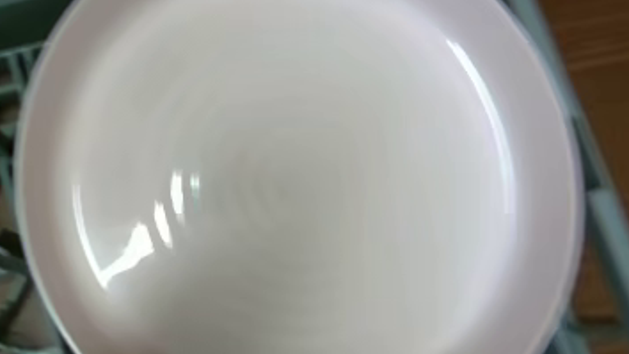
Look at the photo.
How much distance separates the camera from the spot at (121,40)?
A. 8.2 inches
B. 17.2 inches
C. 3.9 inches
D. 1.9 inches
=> A. 8.2 inches
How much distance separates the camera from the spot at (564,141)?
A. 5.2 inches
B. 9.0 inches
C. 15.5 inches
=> B. 9.0 inches
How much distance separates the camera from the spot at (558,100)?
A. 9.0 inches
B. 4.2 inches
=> A. 9.0 inches
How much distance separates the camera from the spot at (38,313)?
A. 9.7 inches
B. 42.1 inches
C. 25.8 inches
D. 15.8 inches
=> A. 9.7 inches
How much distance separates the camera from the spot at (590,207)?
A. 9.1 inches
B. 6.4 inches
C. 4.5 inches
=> A. 9.1 inches
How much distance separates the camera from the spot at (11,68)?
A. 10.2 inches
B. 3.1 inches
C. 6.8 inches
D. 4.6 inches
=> A. 10.2 inches
